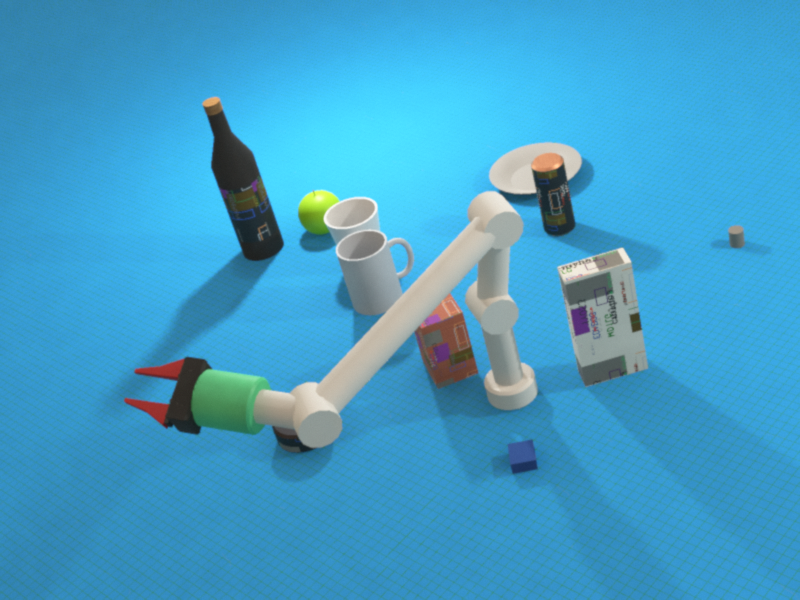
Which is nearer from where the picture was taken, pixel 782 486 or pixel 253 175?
pixel 782 486

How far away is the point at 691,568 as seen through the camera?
155.3 cm

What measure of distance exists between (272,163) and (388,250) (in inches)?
23.55

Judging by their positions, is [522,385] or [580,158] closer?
[522,385]

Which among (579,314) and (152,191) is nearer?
(579,314)

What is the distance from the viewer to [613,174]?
2270 mm

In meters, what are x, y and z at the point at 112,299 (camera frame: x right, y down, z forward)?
(-0.510, -0.001, 2.326)

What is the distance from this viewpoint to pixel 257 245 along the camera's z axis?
2295mm

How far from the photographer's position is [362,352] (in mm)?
1598

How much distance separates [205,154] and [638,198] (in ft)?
3.104

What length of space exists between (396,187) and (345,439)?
0.667m

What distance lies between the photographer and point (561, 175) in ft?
6.873

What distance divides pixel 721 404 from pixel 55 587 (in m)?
0.934

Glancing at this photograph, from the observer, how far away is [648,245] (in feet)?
6.833

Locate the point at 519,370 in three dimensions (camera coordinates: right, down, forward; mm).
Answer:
(167, 99, 1832)

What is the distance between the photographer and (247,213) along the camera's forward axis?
7.403 ft

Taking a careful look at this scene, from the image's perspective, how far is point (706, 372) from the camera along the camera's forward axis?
1817 millimetres
